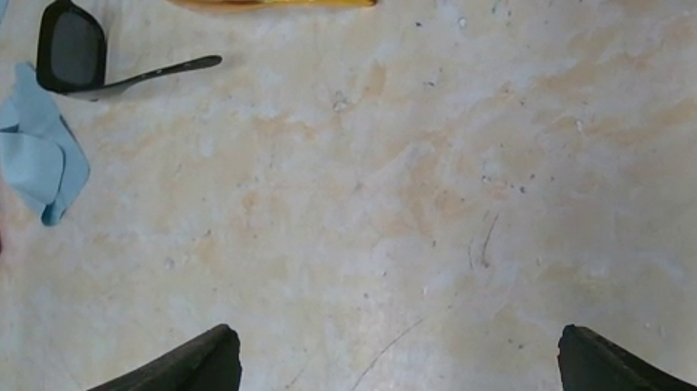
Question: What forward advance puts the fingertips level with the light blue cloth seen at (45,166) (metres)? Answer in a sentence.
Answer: The fingertips would come level with the light blue cloth seen at (45,166) after a forward move of 0.276 m.

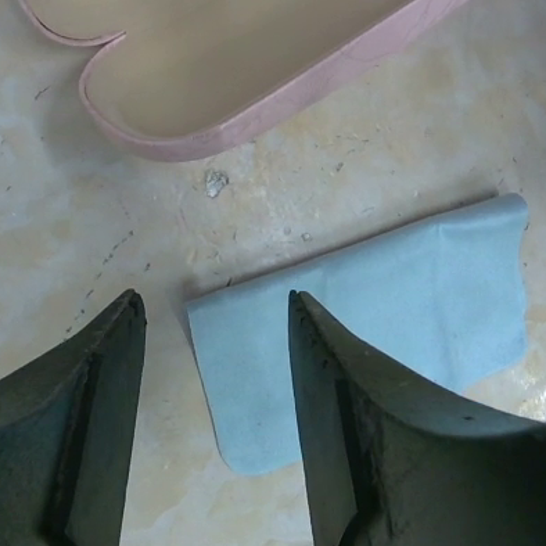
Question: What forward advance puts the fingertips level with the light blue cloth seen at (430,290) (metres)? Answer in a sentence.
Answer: The fingertips would come level with the light blue cloth seen at (430,290) after a forward move of 0.038 m.

